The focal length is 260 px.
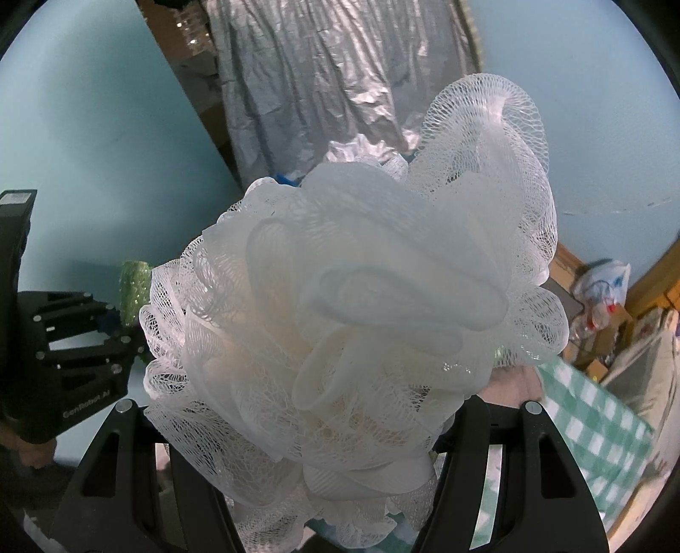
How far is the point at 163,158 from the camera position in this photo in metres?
0.318

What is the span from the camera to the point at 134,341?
122 mm

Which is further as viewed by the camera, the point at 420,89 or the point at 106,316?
the point at 420,89

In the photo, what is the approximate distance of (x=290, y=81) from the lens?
34.9 centimetres

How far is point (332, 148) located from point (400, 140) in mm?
146

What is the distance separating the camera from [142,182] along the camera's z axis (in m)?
0.312

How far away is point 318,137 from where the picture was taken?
46.4 cm

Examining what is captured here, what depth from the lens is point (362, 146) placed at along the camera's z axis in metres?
0.504

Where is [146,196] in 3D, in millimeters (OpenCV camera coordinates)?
(-293, -124, 330)

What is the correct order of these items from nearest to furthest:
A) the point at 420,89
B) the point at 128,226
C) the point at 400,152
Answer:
the point at 128,226 < the point at 400,152 < the point at 420,89

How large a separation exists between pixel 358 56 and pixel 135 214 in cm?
47.8

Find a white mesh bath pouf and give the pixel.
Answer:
(353, 306)

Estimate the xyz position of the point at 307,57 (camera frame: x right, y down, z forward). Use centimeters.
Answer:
(-3.7, -37.1, 33.2)

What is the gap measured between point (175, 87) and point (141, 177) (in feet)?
0.481

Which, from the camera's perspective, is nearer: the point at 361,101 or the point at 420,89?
the point at 361,101

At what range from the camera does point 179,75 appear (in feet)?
1.135

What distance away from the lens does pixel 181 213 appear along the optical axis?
0.398 metres

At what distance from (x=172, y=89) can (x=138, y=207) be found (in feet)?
0.635
